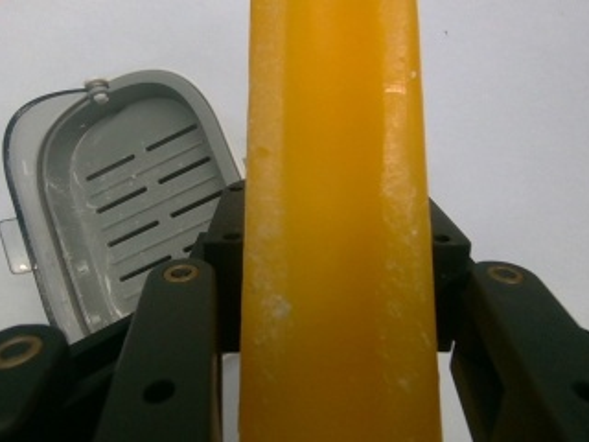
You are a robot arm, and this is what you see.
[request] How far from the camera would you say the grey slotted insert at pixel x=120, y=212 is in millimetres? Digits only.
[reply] 175
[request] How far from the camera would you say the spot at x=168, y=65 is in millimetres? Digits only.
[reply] 226
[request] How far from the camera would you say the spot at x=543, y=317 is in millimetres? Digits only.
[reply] 66
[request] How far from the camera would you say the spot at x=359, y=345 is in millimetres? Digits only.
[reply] 70
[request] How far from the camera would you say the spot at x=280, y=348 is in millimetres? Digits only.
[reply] 71
